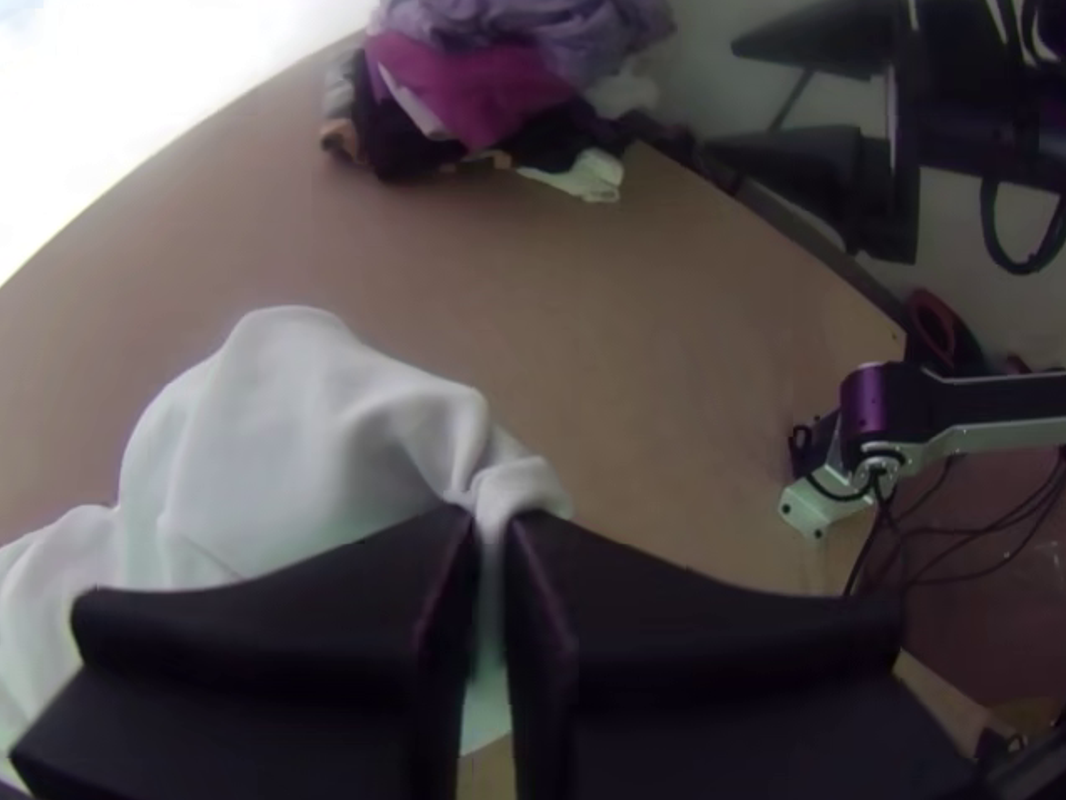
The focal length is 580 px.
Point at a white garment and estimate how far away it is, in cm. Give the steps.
Position in the image: (594, 176)
Endpoints: (524, 175), (623, 175)
Size in pixels = 623 - 524 = 99 px
Actual size ≈ 9.5 cm
Depth = focal length * actual size / size in pixels = 580 * 9.5 / 99 = 55.7 cm
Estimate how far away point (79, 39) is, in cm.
47.1
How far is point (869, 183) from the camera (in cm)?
18.6
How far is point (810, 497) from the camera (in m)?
0.40
